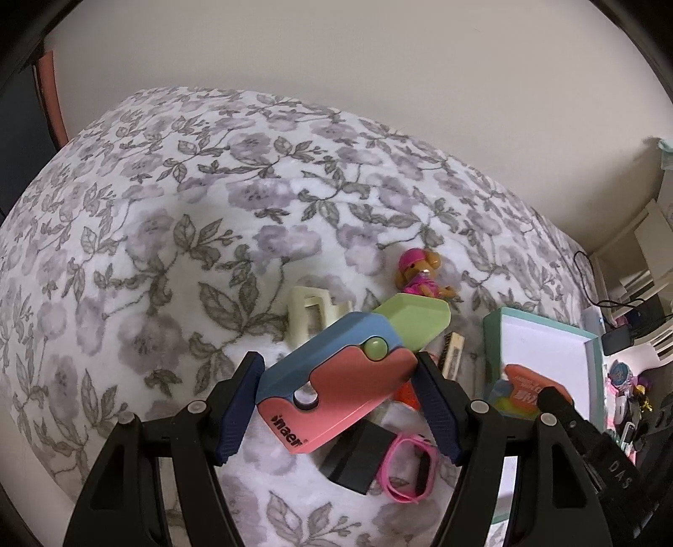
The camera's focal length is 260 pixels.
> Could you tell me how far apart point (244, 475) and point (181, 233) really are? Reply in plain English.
The estimated distance from point (181, 233) to point (244, 475) is 234 millimeters.
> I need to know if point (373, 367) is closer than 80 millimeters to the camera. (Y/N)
N.
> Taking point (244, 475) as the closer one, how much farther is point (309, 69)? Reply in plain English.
Point (309, 69) is farther from the camera than point (244, 475) by 206 millimeters.
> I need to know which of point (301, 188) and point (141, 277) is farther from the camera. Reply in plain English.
Between point (141, 277) and point (301, 188), the one that lies farther from the camera is point (301, 188).
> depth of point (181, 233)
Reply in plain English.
The image puts point (181, 233) at a depth of 230 millimeters.
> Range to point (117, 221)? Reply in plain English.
Point (117, 221) lies at roughly 219 millimeters from the camera.
